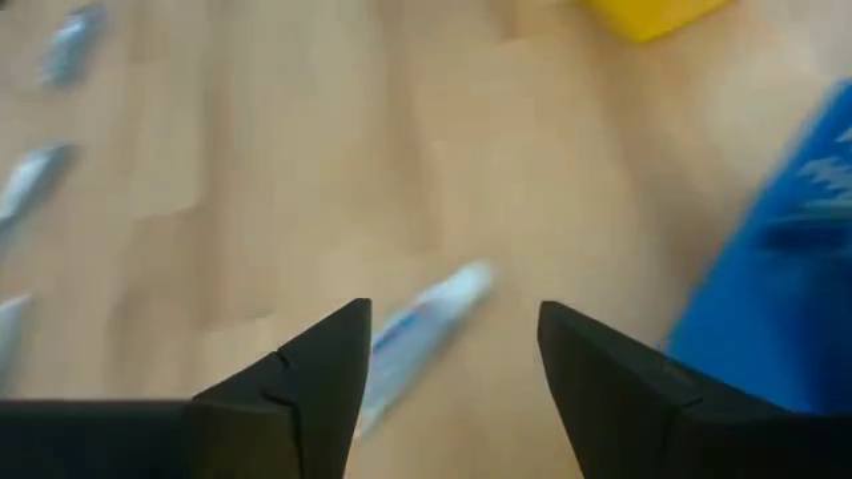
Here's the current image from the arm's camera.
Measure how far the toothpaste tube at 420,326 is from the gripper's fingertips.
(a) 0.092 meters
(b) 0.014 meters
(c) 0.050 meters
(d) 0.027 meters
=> (a) 0.092 meters
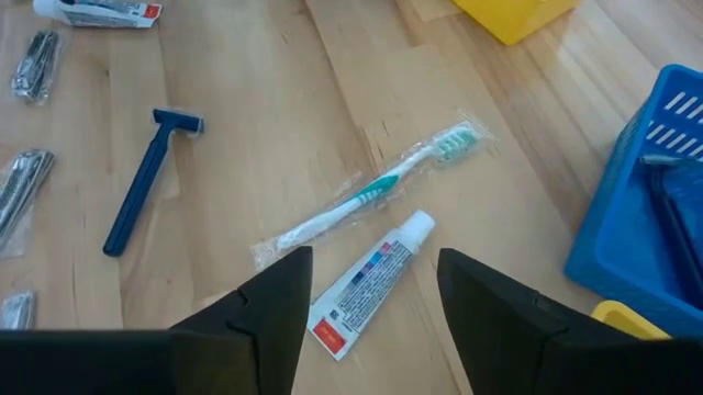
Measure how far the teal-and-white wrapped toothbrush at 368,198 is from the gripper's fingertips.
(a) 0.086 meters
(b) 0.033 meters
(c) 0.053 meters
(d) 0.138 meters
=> (d) 0.138 meters
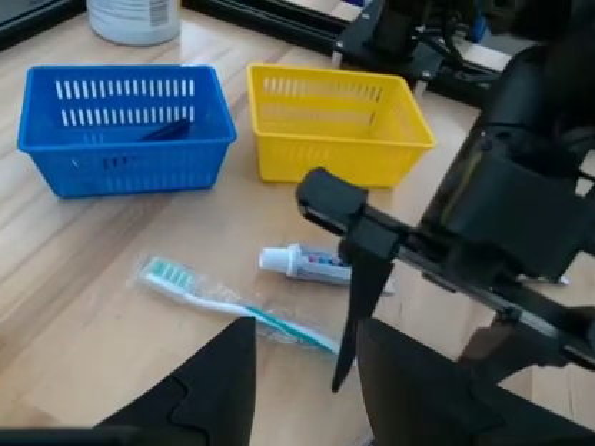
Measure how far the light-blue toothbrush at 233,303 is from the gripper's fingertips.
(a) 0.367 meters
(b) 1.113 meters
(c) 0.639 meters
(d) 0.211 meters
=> (d) 0.211 meters
